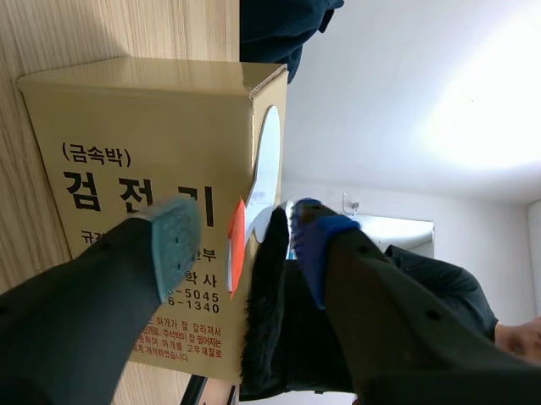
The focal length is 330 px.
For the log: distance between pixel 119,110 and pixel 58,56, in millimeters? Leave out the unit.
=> 65
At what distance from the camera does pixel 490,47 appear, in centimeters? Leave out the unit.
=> 116.9
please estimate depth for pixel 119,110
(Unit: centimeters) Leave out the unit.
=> 13.3
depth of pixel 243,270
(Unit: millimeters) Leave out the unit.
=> 163
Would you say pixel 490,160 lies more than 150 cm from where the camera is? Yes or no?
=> Yes
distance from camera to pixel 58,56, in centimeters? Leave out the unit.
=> 16.4
